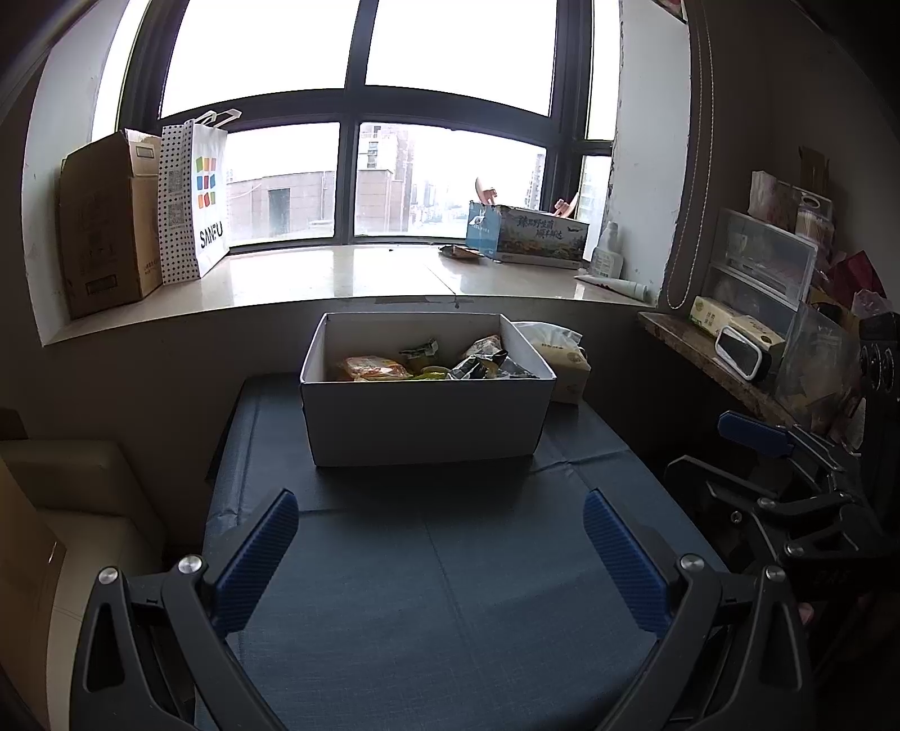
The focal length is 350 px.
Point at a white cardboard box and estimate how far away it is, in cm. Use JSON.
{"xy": [425, 419], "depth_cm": 38.8}
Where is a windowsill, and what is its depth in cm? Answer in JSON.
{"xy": [338, 276], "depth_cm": 65.5}
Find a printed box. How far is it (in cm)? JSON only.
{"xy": [525, 234], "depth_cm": 87.8}
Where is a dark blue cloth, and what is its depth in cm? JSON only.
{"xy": [439, 591], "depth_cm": 28.3}
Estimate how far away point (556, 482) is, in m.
0.414
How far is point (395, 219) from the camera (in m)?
1.027
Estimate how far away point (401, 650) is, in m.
0.228
